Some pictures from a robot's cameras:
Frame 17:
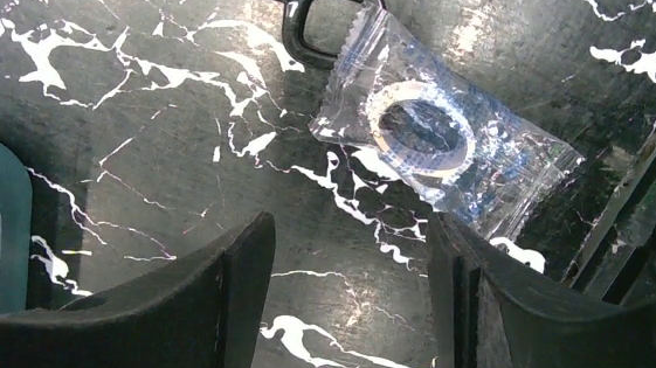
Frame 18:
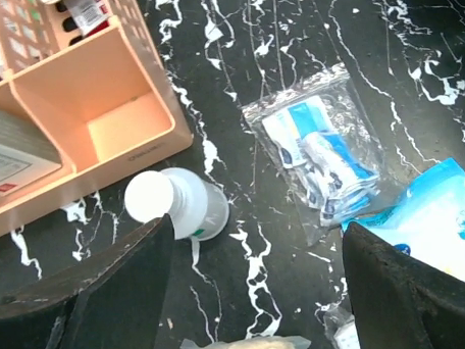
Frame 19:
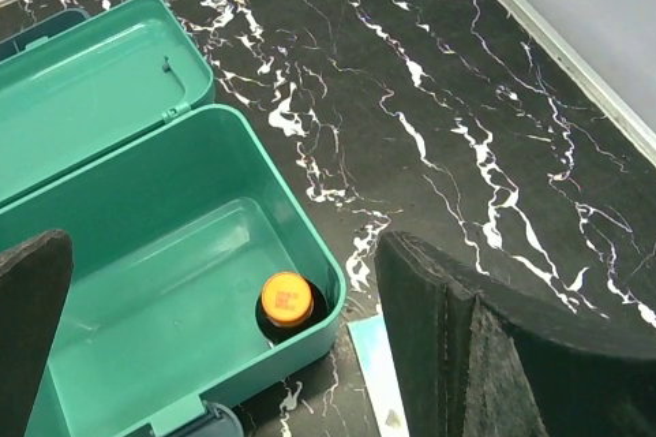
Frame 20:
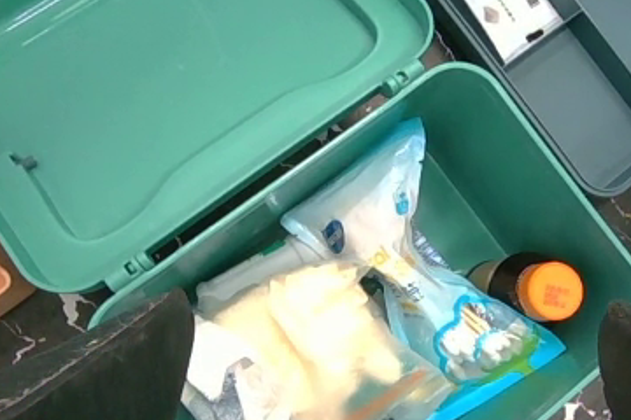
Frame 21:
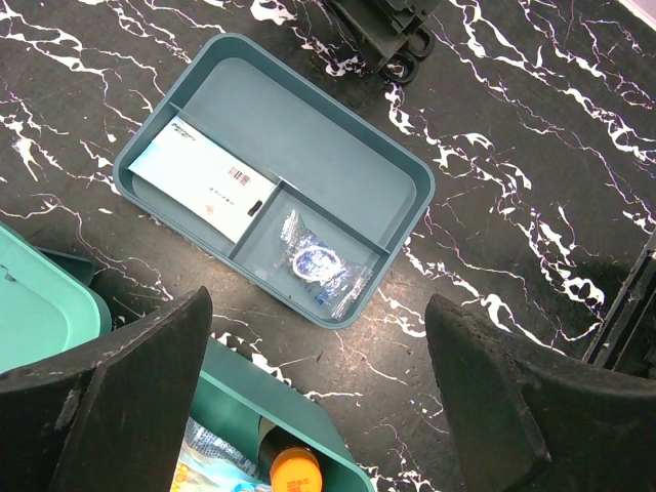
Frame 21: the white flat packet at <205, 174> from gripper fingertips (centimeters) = 20.7
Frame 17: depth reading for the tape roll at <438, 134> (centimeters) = 16.5
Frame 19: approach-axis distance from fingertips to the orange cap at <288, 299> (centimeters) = 5.9
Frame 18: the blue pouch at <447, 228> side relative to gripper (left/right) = right
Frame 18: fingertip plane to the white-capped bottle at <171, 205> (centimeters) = 4.7
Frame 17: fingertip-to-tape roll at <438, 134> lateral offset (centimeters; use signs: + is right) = 3.2
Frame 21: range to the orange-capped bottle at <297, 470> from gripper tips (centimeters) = 12.8
